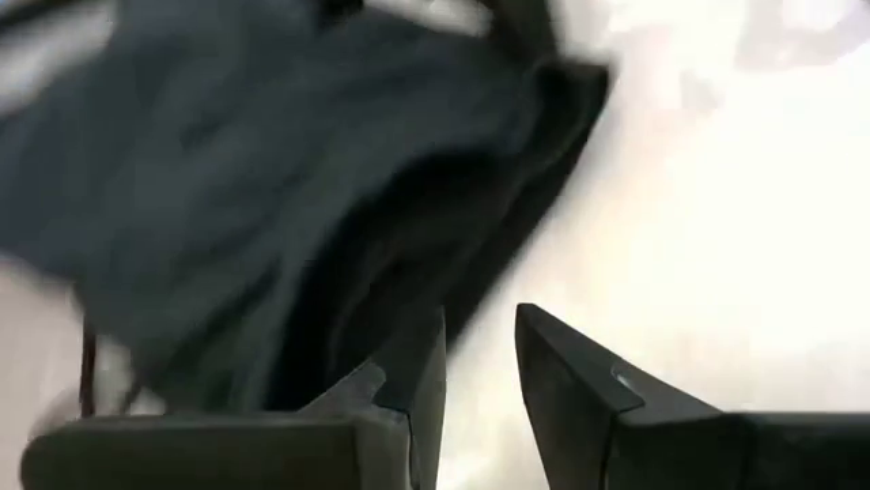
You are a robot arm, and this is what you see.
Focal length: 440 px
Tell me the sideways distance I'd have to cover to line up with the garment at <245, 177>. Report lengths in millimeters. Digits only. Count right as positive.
-117
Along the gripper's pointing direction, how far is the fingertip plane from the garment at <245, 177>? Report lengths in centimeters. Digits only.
14.3
